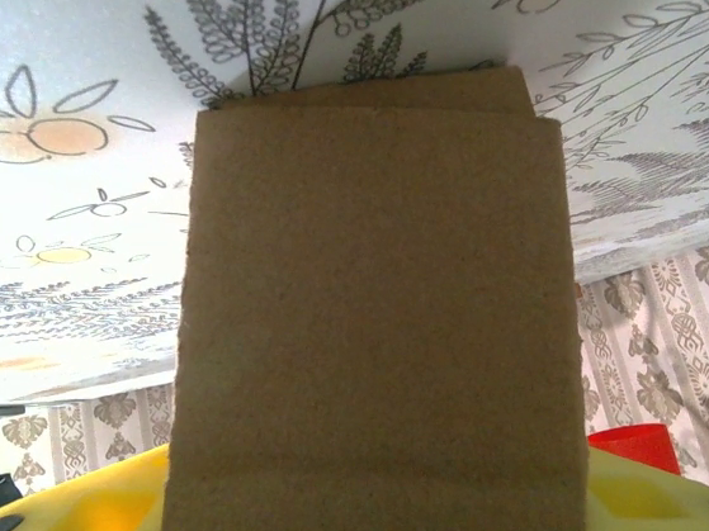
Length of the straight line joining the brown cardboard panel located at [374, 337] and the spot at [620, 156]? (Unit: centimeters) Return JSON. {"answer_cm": 10.9}
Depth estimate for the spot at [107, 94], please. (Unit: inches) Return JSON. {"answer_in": 2.5}
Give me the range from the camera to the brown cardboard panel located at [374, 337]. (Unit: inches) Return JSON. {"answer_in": 2.5}
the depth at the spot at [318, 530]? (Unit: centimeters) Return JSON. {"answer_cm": 6.1}
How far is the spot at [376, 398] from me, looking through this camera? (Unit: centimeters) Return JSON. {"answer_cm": 6.3}
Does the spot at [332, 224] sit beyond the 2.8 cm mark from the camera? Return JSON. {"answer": true}
